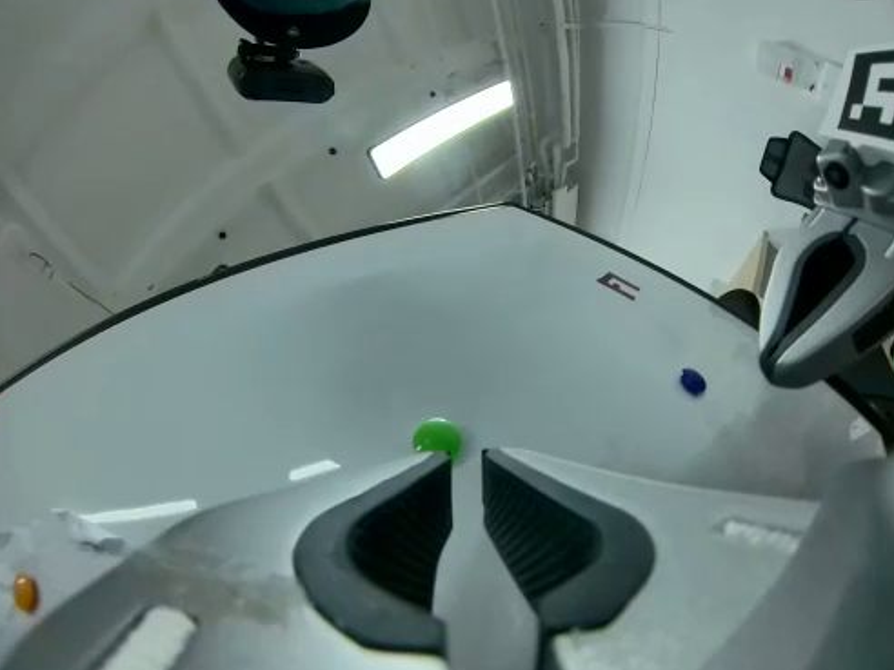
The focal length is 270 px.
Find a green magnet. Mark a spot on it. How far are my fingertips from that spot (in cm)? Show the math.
Where the fingertips would meet: at (475, 434), depth ~ 11.0 cm
Green magnet: at (435, 438), depth ~ 16.7 cm
Ahead = object depth - fingertip depth = 16.7 - 11.0 = 5.7 cm
Right of the fingertips ~ -2.2 cm
Down from the fingertips ~ 3.1 cm
Distance = sqrt(ahead**2 + right**2 + down**2) = sqrt(5.7**2 + (-2.2)**2 + 3.1**2) = 6.9 cm
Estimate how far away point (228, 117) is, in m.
1.327
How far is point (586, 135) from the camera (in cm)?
283.1
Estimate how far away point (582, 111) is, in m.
2.659
